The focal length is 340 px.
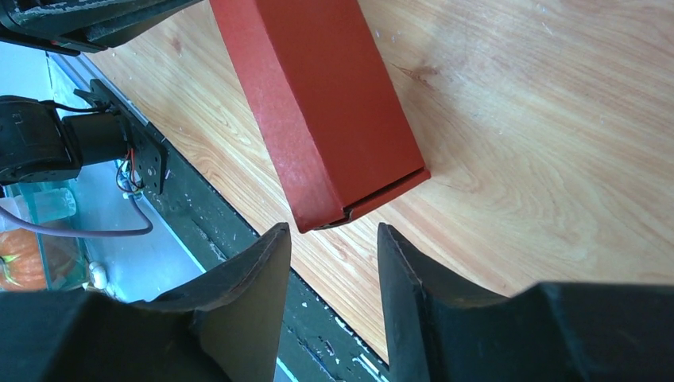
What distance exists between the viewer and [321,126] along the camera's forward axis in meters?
0.155

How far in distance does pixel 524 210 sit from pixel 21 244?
96.6 centimetres

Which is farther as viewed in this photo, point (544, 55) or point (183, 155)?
point (183, 155)

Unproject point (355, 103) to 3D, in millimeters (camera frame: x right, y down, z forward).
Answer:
(11, -43, 172)

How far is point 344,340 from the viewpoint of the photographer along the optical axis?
292 millimetres

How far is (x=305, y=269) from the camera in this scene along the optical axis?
0.302 m

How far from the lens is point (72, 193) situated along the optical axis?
2.418ft

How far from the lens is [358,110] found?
0.564ft

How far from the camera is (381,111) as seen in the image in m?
0.183

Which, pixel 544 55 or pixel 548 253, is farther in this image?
pixel 548 253

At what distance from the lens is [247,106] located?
290mm

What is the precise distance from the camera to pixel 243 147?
310 mm

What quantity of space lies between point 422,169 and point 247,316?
5.55 inches

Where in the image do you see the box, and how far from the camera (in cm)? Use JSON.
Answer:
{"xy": [319, 103], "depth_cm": 15.8}

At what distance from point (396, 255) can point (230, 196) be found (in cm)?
27.5

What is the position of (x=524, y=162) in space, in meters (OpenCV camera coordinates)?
(0.094, -0.013, 0.166)

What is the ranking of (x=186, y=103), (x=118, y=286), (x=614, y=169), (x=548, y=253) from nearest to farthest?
(x=614, y=169), (x=548, y=253), (x=186, y=103), (x=118, y=286)

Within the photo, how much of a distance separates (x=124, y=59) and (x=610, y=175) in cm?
48.8
